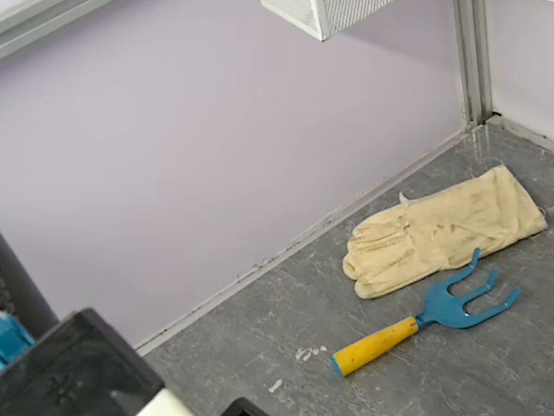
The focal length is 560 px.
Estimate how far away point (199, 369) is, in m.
0.697
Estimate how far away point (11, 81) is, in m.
0.574
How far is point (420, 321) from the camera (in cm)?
63.4
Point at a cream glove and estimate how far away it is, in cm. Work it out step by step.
Location: (424, 237)
Endpoints: (343, 262), (528, 195)
Apparent size = √((528 − 343)² + (262 − 195)²) = 197 px
Actual size ≈ 24.6 cm
Depth = focal length × actual size / apparent size = 560 × 24.6 / 197 = 69.9 cm
